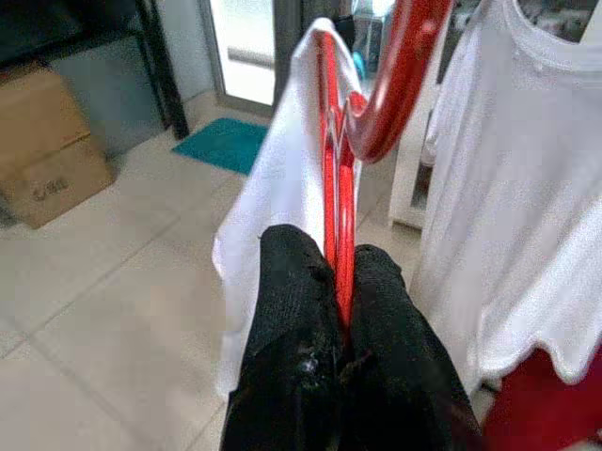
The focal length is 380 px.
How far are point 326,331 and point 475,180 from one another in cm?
45.4

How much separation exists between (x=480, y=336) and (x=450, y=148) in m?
0.249

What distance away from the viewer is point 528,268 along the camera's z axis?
387mm

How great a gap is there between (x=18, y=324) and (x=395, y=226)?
43.22 inches

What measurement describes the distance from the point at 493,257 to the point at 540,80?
7.55 inches

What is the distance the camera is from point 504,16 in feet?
1.306

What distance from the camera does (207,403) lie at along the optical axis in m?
0.827

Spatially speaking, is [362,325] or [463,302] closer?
[362,325]

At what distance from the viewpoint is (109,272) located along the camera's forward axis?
110.3 cm

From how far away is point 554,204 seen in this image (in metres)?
0.348

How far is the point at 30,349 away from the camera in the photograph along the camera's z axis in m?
0.924

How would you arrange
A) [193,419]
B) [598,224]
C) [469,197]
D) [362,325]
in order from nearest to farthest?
[362,325] < [598,224] < [469,197] < [193,419]

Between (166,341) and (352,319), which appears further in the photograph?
(166,341)

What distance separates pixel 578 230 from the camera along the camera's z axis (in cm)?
32.2

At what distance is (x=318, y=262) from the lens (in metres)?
0.076

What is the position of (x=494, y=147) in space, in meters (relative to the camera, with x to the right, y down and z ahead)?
(0.215, -0.083, 0.424)

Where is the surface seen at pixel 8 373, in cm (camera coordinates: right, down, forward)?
(-69.4, 35.8, 88.2)
